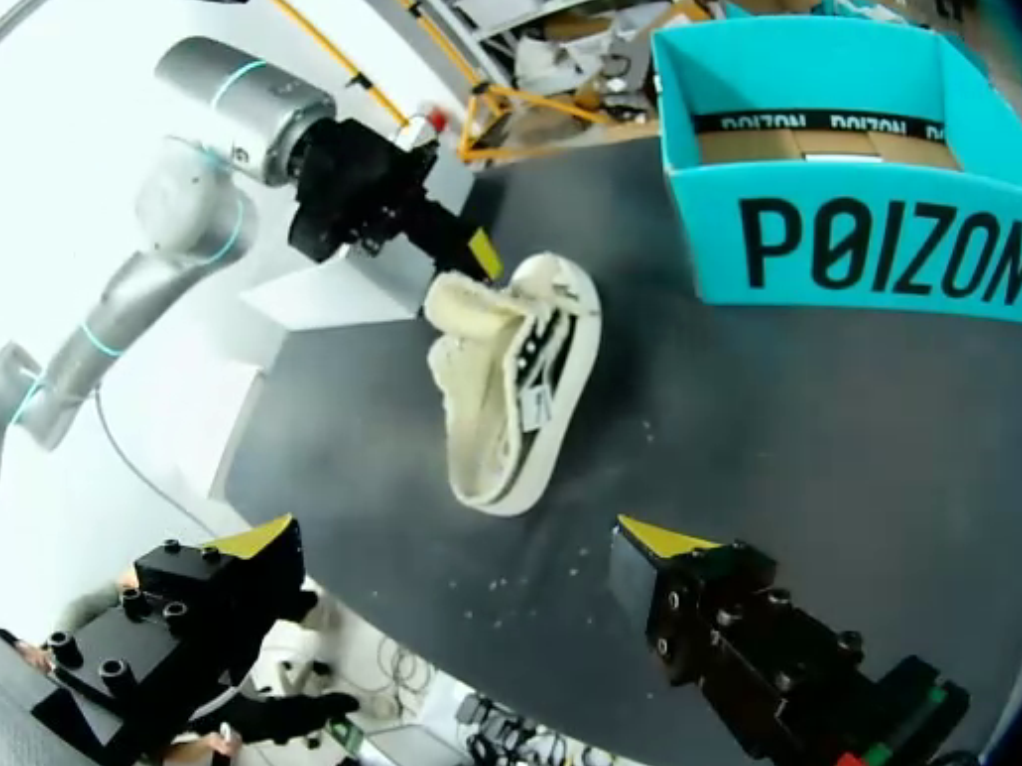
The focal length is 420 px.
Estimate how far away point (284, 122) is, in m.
0.251
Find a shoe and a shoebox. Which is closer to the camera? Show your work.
Shoe: at (511, 360), depth ≈ 32.5 cm
Shoebox: at (788, 185), depth ≈ 18.3 cm
Depths: 18.3 < 32.5
Closer to the camera: shoebox
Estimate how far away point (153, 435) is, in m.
1.292
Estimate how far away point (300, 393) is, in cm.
68.5
